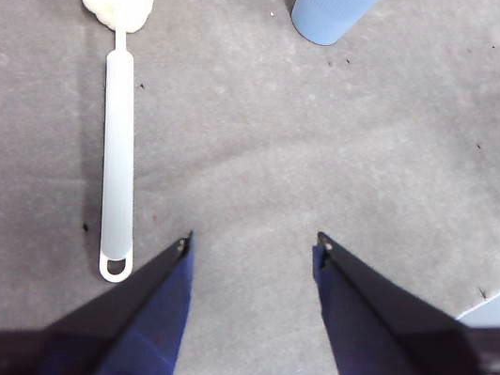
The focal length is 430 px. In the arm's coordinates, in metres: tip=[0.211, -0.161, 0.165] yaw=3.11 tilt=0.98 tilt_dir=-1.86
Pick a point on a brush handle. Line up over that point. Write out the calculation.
Brush handle: pixel (118, 161)
Spot straight below the gripper: (162, 339)
Gap right in the image: about -0.044 m
Gap up in the image: about 0.105 m
Image right, in the arm's axes = (cos(yaw), sin(yaw)) = (cos(3.11), sin(3.11)) = (-1.000, 0.032)
Image up, in the arm's axes = (-sin(yaw), cos(yaw)) = (-0.032, -1.000)
Move = gap right * image right + gap up * image up = -0.044 * (-1.000, 0.032) + 0.105 * (-0.032, -1.000) = (0.041, -0.106) m
New position = tip + move = (0.211, -0.161) + (0.041, -0.106) = (0.252, -0.267) m
Length of the move = sqrt(0.041^2 + (-0.106)^2) = 0.114 m
Already lined up (within 0.02 m)? 0.114 >= 0.02, so no
